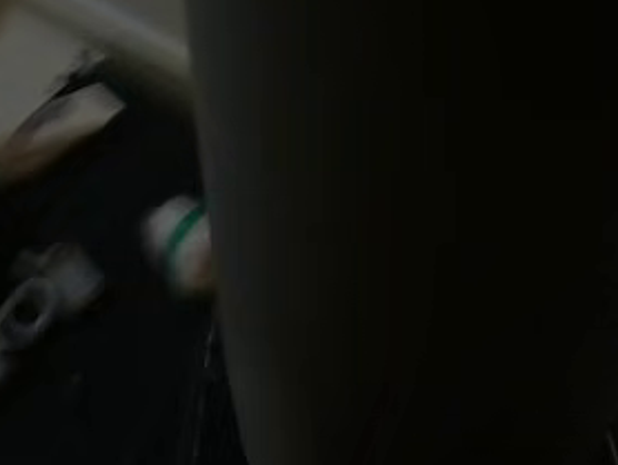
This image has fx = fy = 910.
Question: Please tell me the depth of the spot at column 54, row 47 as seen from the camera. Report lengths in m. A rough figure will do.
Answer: 0.64 m.

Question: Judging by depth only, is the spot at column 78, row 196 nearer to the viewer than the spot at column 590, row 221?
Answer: No.

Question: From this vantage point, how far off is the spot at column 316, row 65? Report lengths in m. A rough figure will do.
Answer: 0.05 m.

